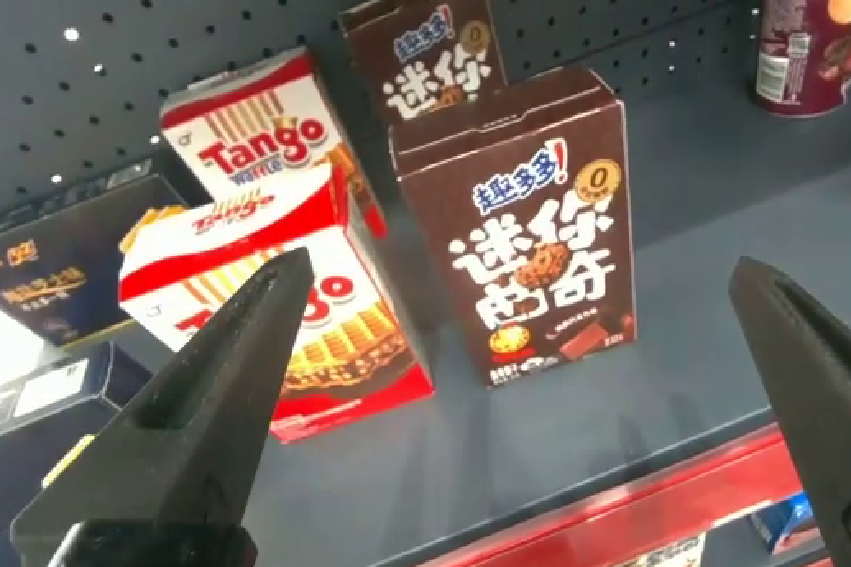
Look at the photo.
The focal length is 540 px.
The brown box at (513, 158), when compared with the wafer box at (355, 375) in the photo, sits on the right.
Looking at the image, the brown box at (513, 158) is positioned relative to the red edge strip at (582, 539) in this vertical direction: up.
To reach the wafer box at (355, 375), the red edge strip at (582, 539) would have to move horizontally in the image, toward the left.
